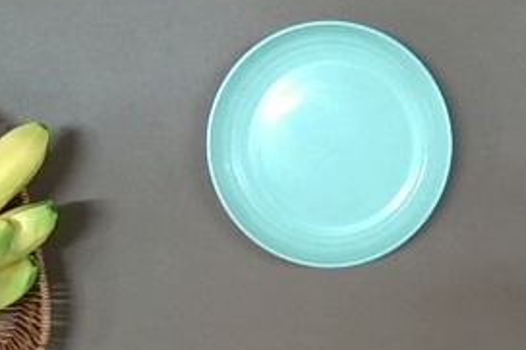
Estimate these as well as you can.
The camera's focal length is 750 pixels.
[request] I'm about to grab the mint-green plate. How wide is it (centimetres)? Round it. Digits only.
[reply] 20
